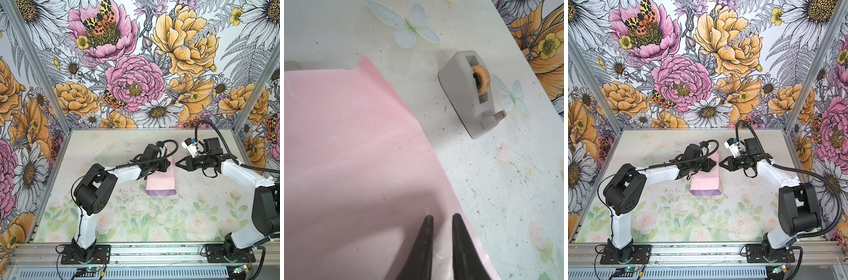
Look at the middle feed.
How long is a straight line from the fingertips to the grey tape dispenser at (468, 97)?
Roughly 6.7 inches

